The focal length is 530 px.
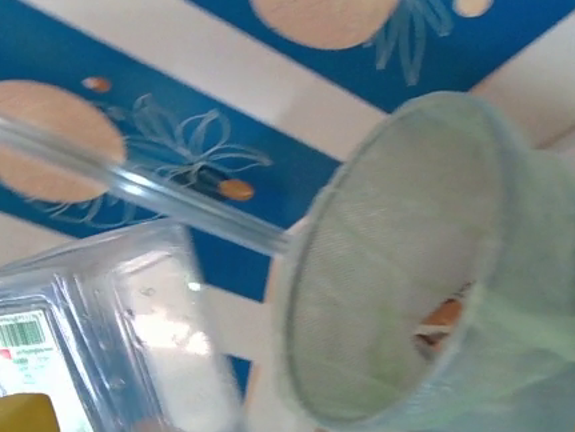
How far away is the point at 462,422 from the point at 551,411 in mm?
64

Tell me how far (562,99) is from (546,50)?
82 mm

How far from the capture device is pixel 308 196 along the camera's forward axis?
89.7 cm

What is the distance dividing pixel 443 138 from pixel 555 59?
247mm

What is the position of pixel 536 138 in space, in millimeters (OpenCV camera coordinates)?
(332, -104, 686)

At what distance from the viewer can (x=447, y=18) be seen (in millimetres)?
562

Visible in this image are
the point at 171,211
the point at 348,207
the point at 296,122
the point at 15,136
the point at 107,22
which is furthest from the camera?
the point at 171,211

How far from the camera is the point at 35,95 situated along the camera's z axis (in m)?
0.792

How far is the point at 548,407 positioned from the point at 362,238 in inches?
9.23

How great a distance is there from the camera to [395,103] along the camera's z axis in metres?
0.682

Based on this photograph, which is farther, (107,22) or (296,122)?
(296,122)

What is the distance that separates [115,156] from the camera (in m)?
0.891

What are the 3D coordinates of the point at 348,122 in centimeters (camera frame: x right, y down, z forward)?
(8.5, -12.9, 72.6)

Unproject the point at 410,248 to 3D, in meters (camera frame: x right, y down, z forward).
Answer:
(0.126, 0.034, 0.531)

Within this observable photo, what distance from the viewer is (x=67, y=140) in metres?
0.871

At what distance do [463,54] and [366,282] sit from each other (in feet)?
0.948

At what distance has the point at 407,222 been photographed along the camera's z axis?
52.0 centimetres

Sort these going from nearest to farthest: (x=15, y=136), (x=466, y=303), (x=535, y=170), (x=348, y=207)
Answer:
1. (x=466, y=303)
2. (x=535, y=170)
3. (x=348, y=207)
4. (x=15, y=136)

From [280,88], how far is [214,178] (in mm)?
255

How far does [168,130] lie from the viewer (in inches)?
31.85

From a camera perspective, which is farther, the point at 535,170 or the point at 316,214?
the point at 316,214

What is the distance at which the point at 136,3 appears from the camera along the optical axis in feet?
2.036

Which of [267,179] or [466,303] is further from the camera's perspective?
[267,179]
